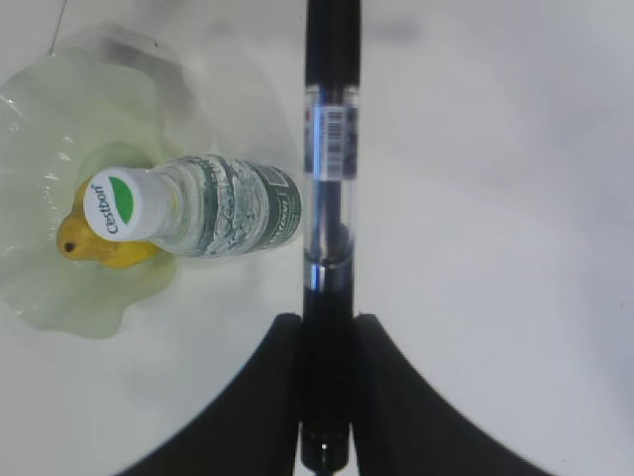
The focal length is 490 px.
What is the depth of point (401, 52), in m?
0.34
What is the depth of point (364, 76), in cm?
35.0
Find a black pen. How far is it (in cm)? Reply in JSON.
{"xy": [333, 29], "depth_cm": 9.8}
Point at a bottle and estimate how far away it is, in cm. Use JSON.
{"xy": [208, 205], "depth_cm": 24.8}
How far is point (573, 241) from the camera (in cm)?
30.7
